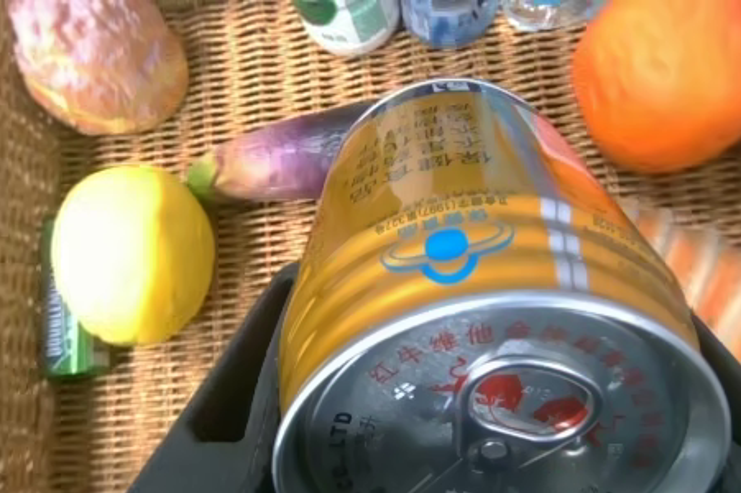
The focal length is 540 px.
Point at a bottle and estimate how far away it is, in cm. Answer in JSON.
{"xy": [357, 33], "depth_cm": 26.0}
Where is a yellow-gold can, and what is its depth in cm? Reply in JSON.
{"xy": [503, 437], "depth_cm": 8.5}
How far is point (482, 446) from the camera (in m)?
0.09
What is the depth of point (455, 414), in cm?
8.2
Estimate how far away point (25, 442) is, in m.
0.25
